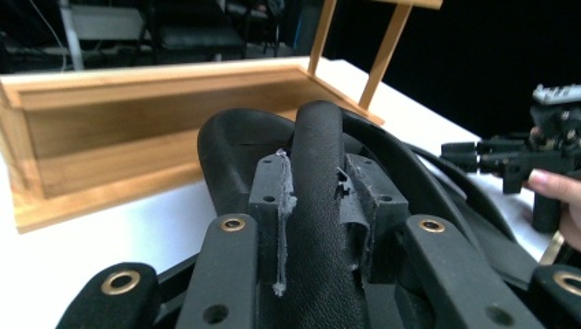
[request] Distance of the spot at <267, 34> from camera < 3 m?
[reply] yes
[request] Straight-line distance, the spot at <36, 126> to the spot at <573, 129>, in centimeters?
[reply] ~55.1 cm
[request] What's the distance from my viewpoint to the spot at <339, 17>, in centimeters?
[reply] ~137.6 cm
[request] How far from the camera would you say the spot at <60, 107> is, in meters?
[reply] ~0.336 m
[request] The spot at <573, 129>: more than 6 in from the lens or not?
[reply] yes
